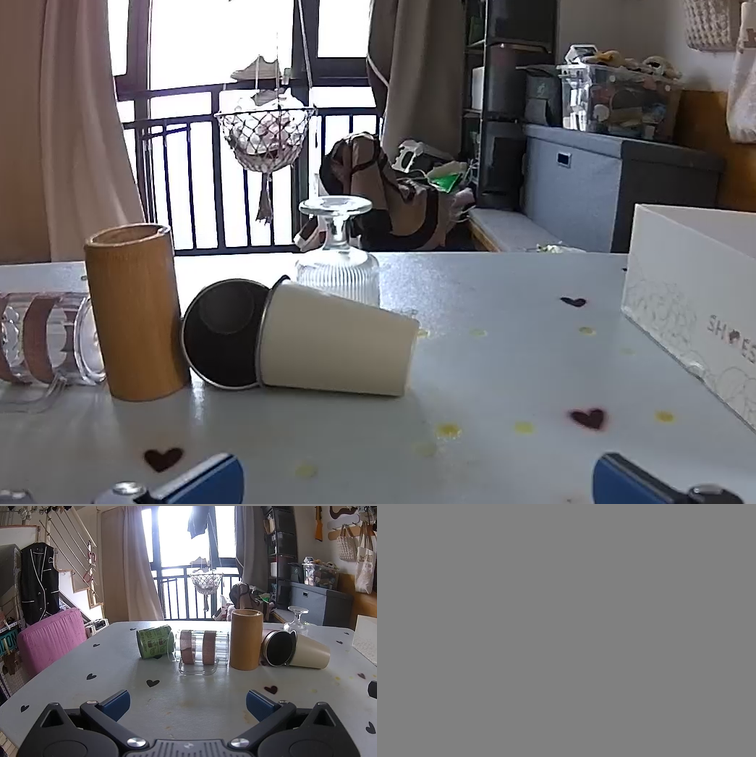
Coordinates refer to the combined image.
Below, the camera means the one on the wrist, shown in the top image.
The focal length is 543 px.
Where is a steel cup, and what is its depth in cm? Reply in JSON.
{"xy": [227, 334], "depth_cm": 36.2}
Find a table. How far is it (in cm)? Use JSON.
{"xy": [484, 461], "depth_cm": 31.2}
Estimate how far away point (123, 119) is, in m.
2.253
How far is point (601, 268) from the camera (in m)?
0.691
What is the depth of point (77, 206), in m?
2.214
